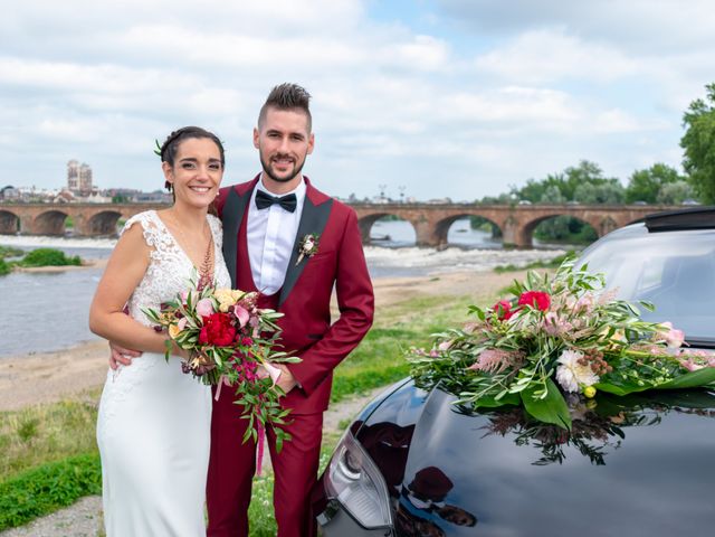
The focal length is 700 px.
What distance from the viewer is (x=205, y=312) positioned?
2617 millimetres

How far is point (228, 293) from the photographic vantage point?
2.67 m

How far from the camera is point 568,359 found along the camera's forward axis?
245 centimetres

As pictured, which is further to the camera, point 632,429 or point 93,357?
point 93,357

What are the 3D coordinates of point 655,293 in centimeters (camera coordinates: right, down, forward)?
(148, 12, 346)

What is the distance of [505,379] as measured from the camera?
250 centimetres

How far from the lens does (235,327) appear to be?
2648mm

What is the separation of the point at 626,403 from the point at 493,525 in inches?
28.5

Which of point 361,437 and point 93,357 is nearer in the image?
point 361,437

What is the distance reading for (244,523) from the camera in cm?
329

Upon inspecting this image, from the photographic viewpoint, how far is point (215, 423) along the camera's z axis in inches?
127

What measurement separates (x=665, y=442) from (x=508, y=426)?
473 mm

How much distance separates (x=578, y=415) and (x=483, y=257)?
193 ft

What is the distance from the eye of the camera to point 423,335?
14.3 m

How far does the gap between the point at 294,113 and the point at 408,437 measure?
1.48 meters

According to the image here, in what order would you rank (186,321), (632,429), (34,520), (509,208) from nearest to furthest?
(632,429) → (186,321) → (34,520) → (509,208)

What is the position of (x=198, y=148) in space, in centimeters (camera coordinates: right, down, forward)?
(-69, -52, 303)

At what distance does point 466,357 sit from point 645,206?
227 feet

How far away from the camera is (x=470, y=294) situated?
27.9 m

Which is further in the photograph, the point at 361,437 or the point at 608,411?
the point at 361,437

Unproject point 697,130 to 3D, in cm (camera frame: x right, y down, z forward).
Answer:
(1991, -807, 4078)

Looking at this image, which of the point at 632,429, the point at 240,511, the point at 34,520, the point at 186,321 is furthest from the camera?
the point at 34,520

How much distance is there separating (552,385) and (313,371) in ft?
3.64
